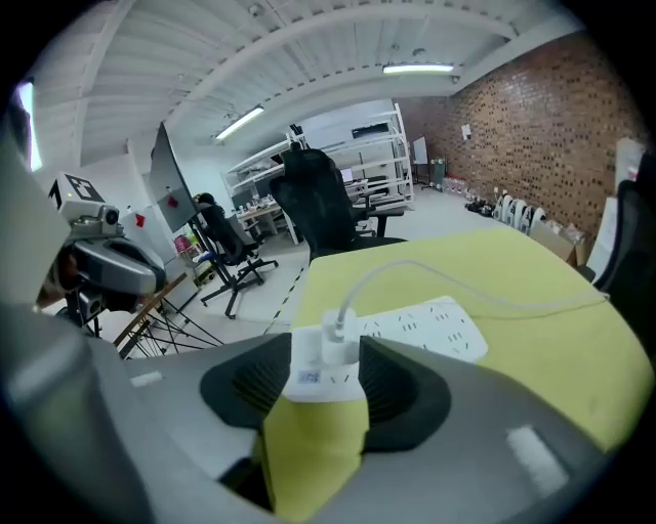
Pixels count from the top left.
Need depth of pixel <299, 392> from the camera. Tell me briefly.

I'd say 0.13 m.

What's the depth to pixel <277, 241>? Tell me briefly.

I'd estimate 3.08 m.

Could you work out the distance between pixel <299, 392> and pixel <412, 123>? Tell me briefly.

Looks like 6.87 m.

Give the depth of pixel <254, 293> relative to the camera. Tell me briefly.

1.68 m.

distance from camera to pixel <453, 150>? Tell me briefly.

It's 2.64 m away.

Looking at this photo, what's the depth of pixel <412, 123>? Tell me briefly.

3.96 m, roughly.

